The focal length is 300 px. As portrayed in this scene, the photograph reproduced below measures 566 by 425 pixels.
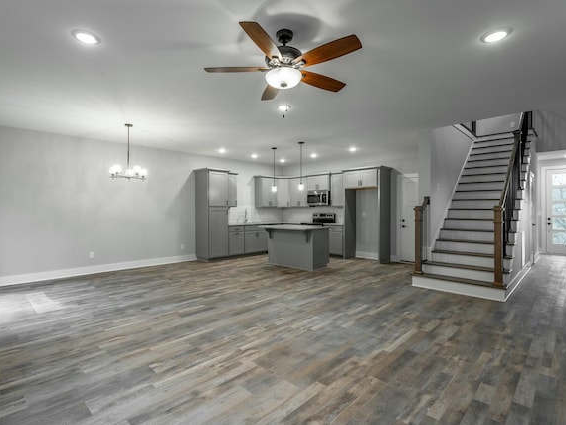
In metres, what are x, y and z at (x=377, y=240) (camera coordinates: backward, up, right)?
(-7.96, -0.73, 2.49)

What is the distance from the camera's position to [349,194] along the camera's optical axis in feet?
27.1

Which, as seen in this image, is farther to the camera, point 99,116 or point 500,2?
point 99,116

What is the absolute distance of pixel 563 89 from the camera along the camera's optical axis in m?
3.69

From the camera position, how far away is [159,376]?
234cm

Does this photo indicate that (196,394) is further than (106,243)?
No

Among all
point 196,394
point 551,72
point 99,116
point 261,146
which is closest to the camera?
point 196,394

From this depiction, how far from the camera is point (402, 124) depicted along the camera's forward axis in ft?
17.1

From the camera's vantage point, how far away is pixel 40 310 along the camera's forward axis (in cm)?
388

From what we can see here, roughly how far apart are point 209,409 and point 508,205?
562 centimetres

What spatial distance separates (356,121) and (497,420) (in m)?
4.25

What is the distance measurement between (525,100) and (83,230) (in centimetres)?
780

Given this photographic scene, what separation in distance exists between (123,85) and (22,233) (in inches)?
152

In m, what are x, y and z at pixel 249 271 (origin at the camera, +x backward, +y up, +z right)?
(-6.32, -1.24, -0.72)

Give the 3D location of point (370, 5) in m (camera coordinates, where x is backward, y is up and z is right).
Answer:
(-2.19, 1.50, 0.63)

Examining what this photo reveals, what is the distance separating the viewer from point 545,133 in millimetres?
7217

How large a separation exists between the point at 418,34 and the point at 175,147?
229 inches

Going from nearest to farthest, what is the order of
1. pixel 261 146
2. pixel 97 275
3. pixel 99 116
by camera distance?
pixel 99 116 → pixel 97 275 → pixel 261 146

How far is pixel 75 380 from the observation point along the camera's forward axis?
7.51 ft

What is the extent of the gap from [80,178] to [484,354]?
707 cm

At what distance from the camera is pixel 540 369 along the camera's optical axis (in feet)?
8.16

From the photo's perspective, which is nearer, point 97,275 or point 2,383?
point 2,383

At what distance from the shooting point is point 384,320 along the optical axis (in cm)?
352
